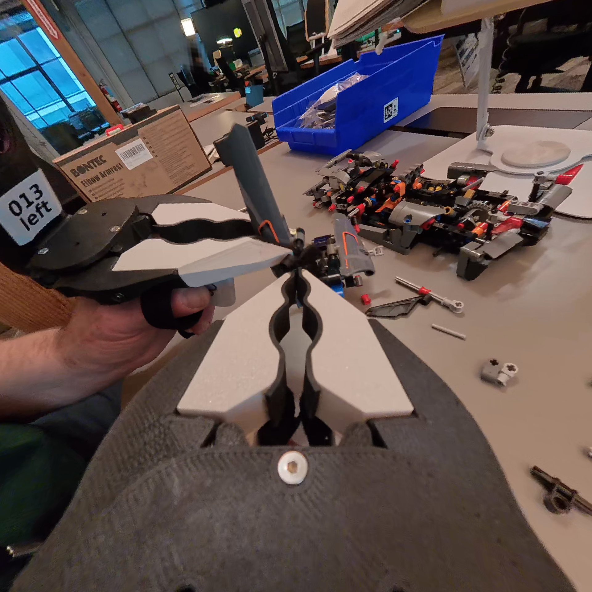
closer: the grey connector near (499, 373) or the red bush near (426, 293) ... grey connector
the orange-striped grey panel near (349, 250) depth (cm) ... 18.3
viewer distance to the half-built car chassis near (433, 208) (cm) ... 22.9
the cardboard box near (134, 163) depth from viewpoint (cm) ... 55.2
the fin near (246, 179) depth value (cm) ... 11.4
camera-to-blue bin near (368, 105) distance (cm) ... 45.3
